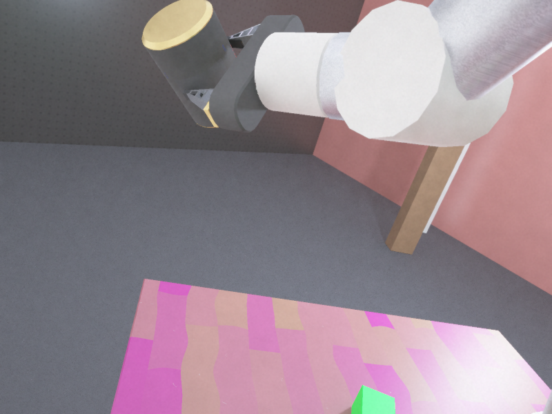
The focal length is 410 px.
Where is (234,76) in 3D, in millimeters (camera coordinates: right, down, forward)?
(-37, -114, 360)

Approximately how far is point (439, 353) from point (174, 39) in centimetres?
66.8

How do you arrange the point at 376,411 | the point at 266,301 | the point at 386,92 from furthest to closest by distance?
the point at 266,301 > the point at 376,411 > the point at 386,92

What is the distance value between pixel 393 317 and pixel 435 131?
58.0cm

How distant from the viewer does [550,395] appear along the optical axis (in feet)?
0.593

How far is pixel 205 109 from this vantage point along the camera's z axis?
1.195ft

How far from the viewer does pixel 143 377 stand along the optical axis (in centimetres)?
51.1

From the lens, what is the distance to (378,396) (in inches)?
21.11

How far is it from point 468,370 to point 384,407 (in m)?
0.273

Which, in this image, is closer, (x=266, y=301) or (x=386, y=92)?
(x=386, y=92)

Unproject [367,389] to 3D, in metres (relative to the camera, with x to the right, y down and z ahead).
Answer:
(0.121, 0.241, 0.542)

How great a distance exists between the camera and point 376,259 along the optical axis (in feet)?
8.174

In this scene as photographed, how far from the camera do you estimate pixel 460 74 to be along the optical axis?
10.01 inches

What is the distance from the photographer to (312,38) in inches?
13.07

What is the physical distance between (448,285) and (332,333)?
200.9cm

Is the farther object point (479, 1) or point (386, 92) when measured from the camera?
point (386, 92)

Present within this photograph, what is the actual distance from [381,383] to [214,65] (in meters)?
0.512

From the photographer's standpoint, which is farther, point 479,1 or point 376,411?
point 376,411

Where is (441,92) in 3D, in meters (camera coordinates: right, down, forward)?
(0.103, -0.071, 0.254)

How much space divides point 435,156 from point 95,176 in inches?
78.93

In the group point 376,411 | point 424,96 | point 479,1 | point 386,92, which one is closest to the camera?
point 479,1

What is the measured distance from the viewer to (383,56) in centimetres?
28.0

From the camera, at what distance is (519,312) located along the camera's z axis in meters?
2.400
